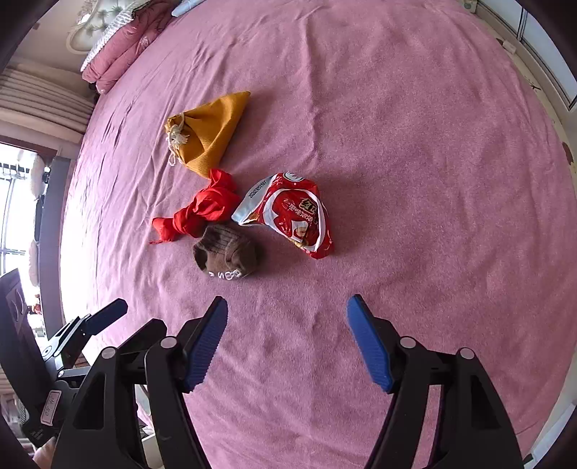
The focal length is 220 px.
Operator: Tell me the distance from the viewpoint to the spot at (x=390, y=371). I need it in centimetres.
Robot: Approx. 6 centimetres
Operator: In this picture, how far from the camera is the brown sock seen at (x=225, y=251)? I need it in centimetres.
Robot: Approx. 22 centimetres
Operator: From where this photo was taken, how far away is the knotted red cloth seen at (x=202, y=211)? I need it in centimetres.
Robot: Approx. 24 centimetres
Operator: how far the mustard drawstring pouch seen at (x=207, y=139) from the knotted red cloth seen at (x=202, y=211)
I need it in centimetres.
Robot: Approx. 11 centimetres
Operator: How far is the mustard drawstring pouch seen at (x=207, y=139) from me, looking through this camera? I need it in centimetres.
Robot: Approx. 26 centimetres
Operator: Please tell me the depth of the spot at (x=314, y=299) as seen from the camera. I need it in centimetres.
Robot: Approx. 20 centimetres
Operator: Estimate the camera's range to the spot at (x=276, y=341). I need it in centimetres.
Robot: Approx. 22 centimetres
